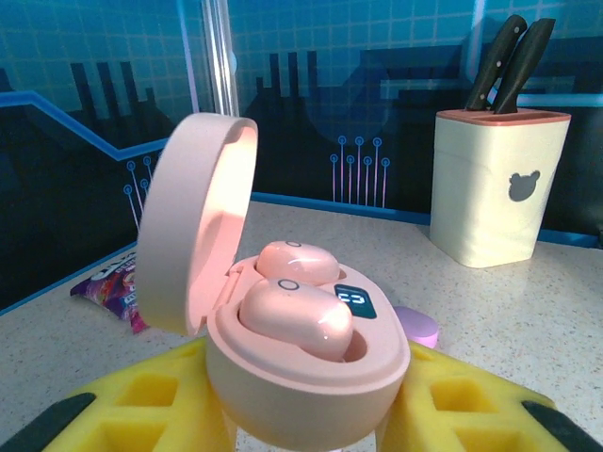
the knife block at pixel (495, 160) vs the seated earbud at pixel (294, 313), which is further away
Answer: The knife block
